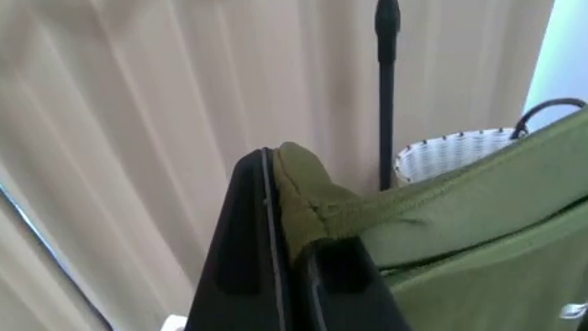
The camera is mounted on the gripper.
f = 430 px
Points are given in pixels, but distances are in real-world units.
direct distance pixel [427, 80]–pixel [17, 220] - 38.3 inches
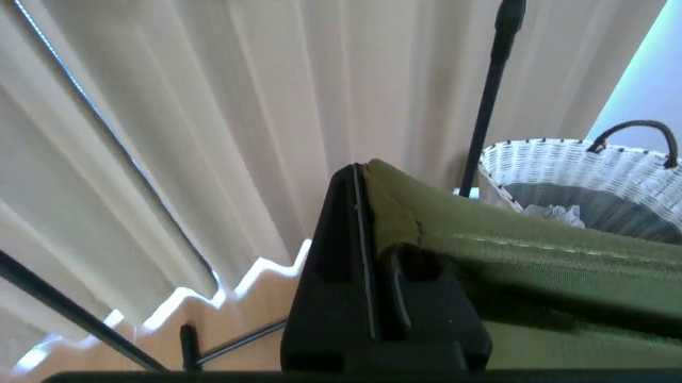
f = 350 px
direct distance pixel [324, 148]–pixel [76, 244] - 23.2 inches
